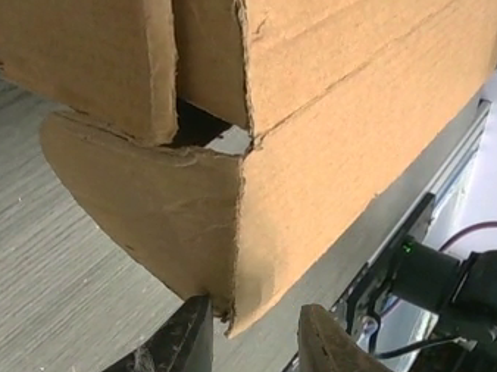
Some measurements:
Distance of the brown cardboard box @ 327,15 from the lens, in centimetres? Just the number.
11.8

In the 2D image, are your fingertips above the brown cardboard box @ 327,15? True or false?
False

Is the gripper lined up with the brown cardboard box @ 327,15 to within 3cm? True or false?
False

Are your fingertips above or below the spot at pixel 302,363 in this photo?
Above

